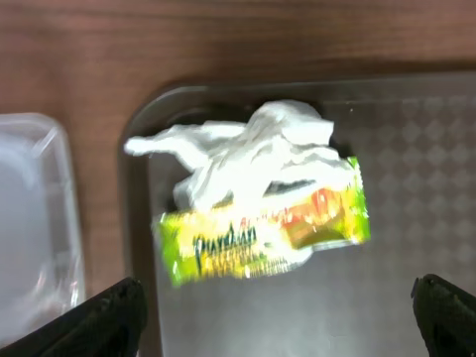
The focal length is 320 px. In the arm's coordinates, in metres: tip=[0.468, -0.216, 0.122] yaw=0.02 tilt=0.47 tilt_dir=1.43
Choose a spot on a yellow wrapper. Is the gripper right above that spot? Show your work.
Yellow wrapper: at (232, 241)
Where the gripper would land: (262, 234)
Gap right in the image ≈ -0.018 m
Gap up in the image ≈ -0.005 m
Image right, in the arm's axes = (cos(yaw), sin(yaw)) = (cos(0.02), sin(0.02)) = (1.000, 0.020)
Image up, in the arm's axes = (-sin(yaw), cos(yaw)) = (-0.020, 1.000)
Move = gap right · image right + gap up · image up = -0.018 · (1.000, 0.020) + (-0.005) · (-0.020, 1.000) = (-0.018, -0.005) m
New position = tip + move = (0.468, -0.216) + (-0.018, -0.005) = (0.450, -0.221) m
Length of the move = √((-0.018)² + (-0.005)²) = 0.019 m
Lined up (within 0.02 m)? 0.019 < 0.02, so yes
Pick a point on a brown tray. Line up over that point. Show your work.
Brown tray: at (455, 137)
Where the gripper would land: (262, 234)
Gap right in the image ≈ 0.131 m
Gap up in the image ≈ 0.063 m
Image right, in the arm's axes = (cos(yaw), sin(yaw)) = (cos(0.02), sin(0.02)) = (1.000, 0.020)
Image up, in the arm's axes = (-sin(yaw), cos(yaw)) = (-0.020, 1.000)
Move = gap right · image right + gap up · image up = 0.131 · (1.000, 0.020) + 0.063 · (-0.020, 1.000) = (0.130, 0.066) m
New position = tip + move = (0.468, -0.216) + (0.130, 0.066) = (0.598, -0.150) m
Length of the move = √(0.130² + 0.066²) = 0.146 m
Already lined up (within 0.02 m)? 0.146 ≥ 0.02, so no
